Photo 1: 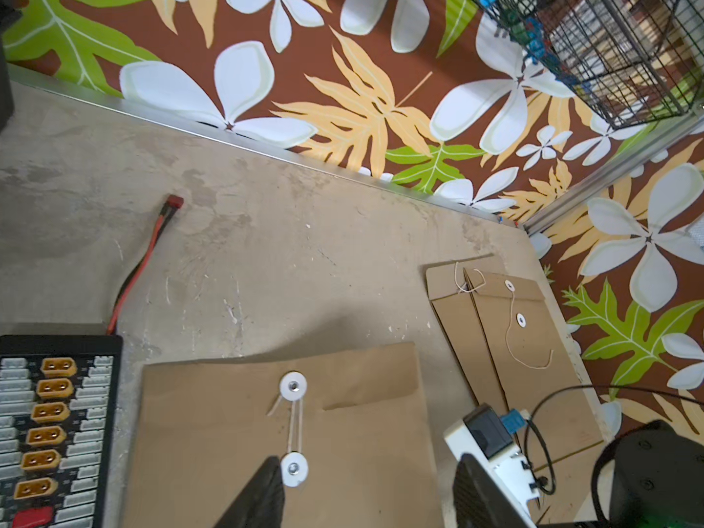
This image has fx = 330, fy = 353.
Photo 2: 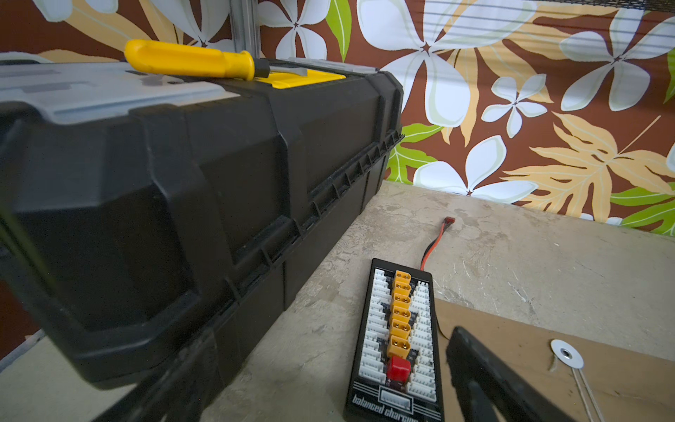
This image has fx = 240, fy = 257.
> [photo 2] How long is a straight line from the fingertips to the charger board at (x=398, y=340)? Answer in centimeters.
12.1 cm.
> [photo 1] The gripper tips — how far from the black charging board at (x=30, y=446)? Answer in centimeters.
24.5 cm.
